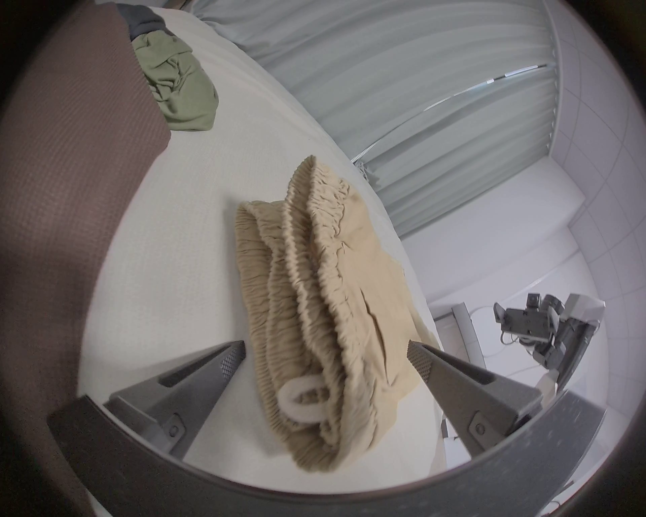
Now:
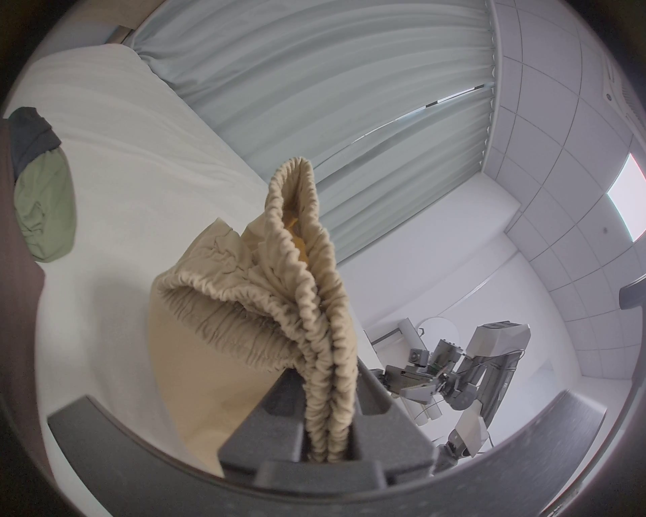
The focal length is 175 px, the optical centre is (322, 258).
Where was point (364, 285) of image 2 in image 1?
[422, 262]
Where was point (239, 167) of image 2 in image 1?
[318, 127]
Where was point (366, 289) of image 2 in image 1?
[424, 267]
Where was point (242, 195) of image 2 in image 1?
[330, 149]
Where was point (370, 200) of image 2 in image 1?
[439, 172]
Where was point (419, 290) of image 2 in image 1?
[478, 274]
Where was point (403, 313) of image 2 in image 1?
[457, 297]
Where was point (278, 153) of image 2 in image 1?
[352, 117]
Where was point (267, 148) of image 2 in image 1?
[341, 111]
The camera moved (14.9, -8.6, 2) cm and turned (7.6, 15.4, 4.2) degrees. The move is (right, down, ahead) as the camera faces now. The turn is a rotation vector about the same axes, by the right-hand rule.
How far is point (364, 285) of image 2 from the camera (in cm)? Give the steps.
In image 1: (422, 262)
Lens distortion: too large to triangulate
Depth ≈ 219.8 cm
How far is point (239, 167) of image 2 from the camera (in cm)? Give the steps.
In image 1: (318, 127)
Lens distortion: too large to triangulate
Depth ≈ 79.7 cm
